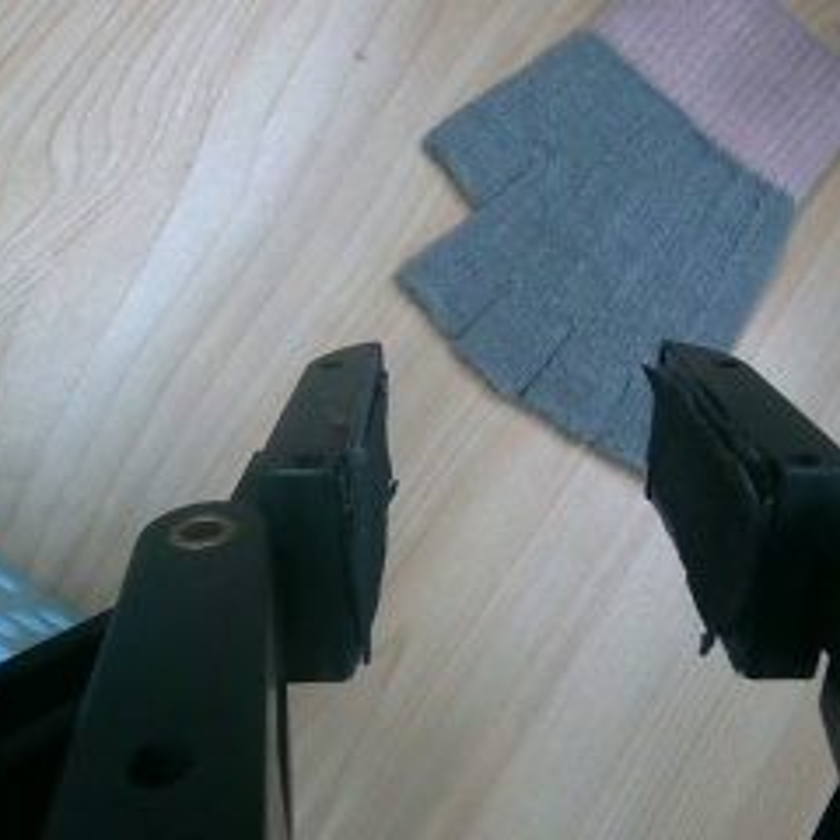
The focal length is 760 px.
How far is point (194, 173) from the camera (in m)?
0.22
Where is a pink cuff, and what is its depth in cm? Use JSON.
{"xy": [771, 96], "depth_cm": 24.9}
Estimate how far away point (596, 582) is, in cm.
21.2
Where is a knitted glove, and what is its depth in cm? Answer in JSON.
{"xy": [635, 162], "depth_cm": 23.4}
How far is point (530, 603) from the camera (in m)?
0.21
